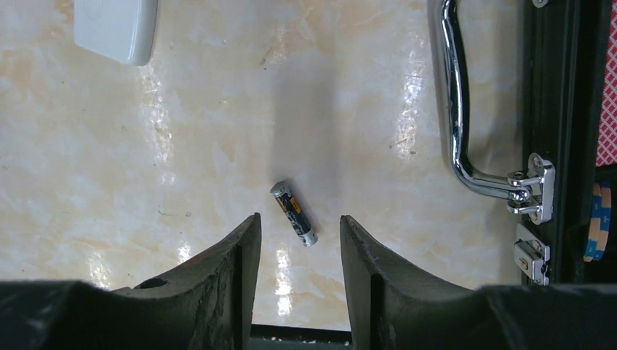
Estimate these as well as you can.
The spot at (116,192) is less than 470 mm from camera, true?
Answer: yes
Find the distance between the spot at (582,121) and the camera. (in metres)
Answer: I'd say 0.120 m.
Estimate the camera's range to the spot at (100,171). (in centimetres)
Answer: I'd estimate 18.9 cm.
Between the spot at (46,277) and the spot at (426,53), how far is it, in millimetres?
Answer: approx 292 mm
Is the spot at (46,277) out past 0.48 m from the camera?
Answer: no
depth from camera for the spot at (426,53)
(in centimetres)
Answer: 15.0 cm, roughly.
